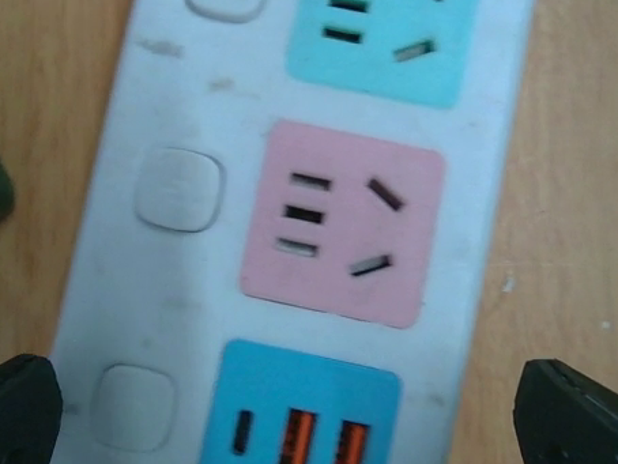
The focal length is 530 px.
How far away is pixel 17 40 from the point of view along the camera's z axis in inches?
5.05

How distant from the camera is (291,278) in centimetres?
10.0

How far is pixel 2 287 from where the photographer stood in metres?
0.13

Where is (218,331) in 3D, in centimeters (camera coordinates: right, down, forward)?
(-1.7, 1.8, 10.0)

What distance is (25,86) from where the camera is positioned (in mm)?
128

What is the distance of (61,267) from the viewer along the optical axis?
12.9cm

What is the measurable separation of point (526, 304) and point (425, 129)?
0.06 meters

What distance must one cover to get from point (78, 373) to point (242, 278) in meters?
0.04

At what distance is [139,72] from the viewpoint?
0.326 feet

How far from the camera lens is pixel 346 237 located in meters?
0.10

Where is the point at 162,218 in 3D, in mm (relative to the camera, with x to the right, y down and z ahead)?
(-28, -3, 100)

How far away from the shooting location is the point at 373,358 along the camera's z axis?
101 millimetres

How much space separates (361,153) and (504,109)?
0.094ft

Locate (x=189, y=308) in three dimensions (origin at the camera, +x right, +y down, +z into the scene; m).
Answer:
(-0.022, 0.014, 0.100)

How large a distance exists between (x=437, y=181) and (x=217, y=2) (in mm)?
55

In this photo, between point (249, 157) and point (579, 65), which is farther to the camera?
point (579, 65)

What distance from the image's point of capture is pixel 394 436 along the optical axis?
0.10m

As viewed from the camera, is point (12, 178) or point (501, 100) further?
point (12, 178)

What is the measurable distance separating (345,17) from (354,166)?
0.03m

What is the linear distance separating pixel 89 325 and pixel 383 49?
0.08 meters
